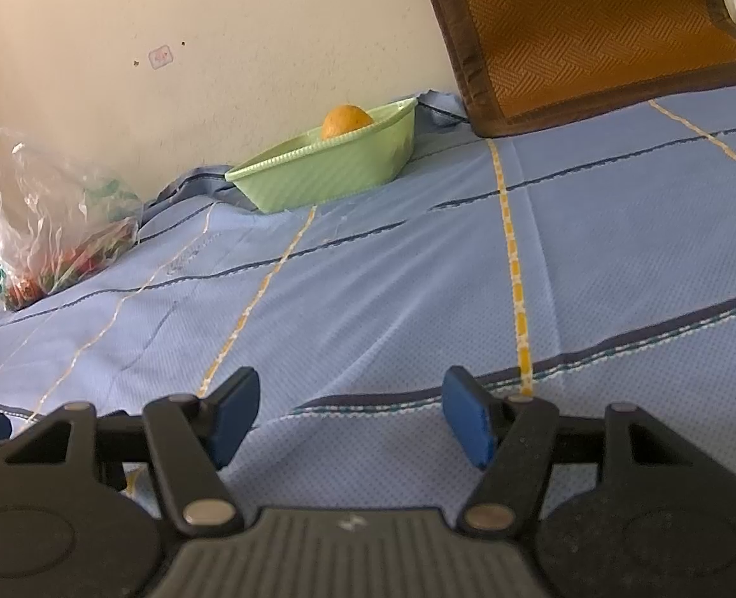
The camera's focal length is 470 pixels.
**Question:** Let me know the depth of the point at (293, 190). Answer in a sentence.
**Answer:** The point at (293, 190) sits 15.7 inches from the camera.

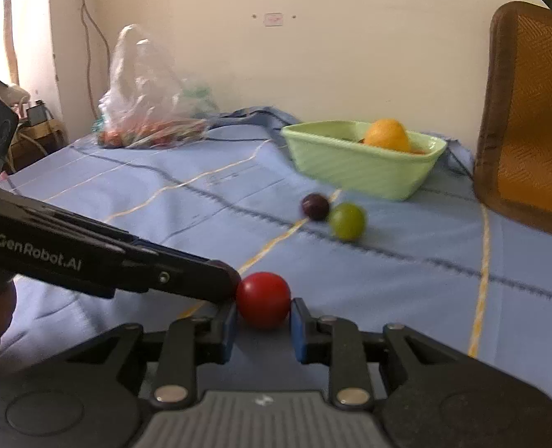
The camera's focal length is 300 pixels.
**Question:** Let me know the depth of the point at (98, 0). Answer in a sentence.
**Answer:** The point at (98, 0) sits 22.3 inches from the camera.

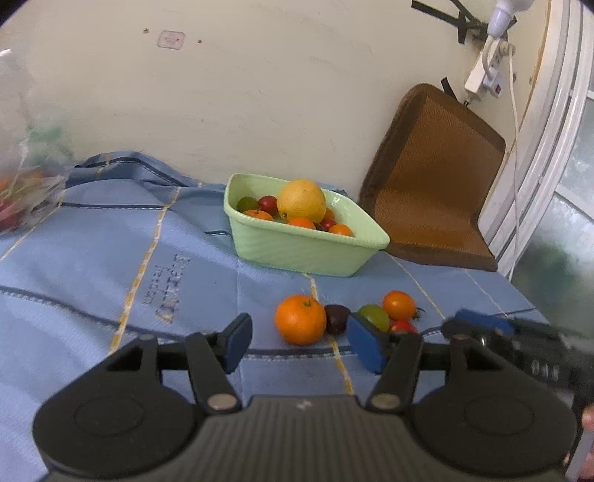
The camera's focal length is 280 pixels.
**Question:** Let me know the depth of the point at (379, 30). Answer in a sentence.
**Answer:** The point at (379, 30) sits 11.8 inches from the camera.

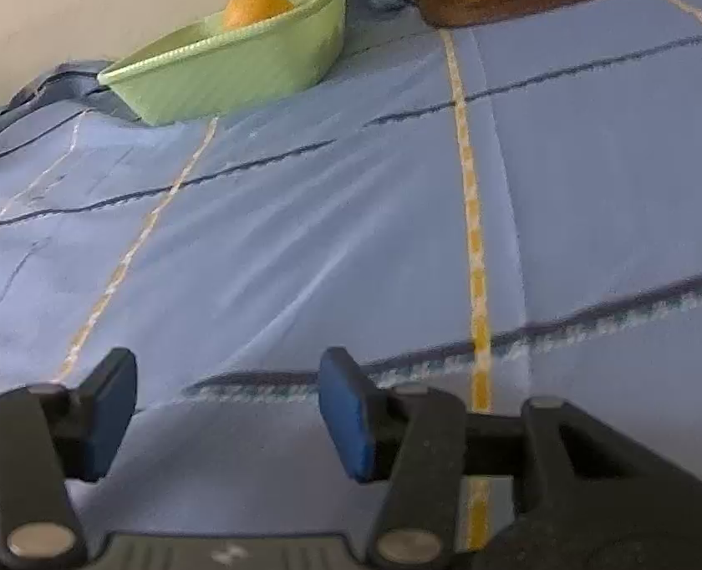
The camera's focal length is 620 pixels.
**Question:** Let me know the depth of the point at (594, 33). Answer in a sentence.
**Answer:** The point at (594, 33) sits 12.5 inches from the camera.

